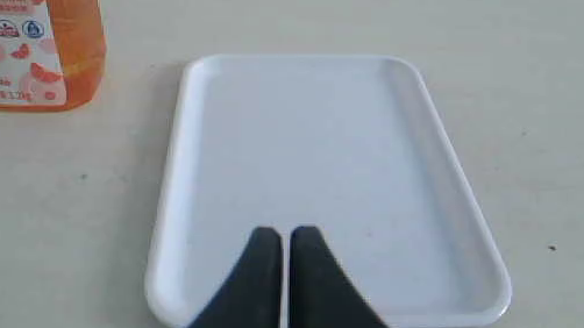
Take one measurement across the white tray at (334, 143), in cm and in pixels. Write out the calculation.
True size ≈ 20.0 cm
Edges: (162, 192), (471, 192)
Size in the image = 471 − 162 = 309 px
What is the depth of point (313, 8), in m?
0.594
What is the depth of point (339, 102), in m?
0.458
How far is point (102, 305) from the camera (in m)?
0.302
